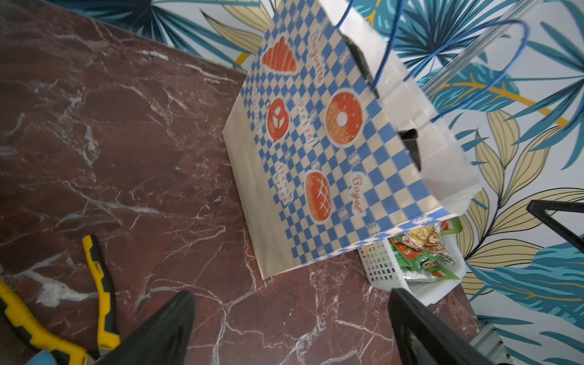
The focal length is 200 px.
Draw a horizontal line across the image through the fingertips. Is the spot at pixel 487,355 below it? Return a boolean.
true
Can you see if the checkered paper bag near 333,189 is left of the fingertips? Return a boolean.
false
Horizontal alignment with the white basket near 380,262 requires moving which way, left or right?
right
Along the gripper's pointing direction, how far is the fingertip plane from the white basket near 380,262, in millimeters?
about 226 millimeters
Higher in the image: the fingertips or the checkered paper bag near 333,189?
the checkered paper bag near 333,189
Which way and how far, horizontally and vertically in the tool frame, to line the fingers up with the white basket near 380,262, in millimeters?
right by 173 millimeters, down by 224 millimeters
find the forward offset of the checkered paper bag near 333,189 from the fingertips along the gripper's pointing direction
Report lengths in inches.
about 4.6 inches
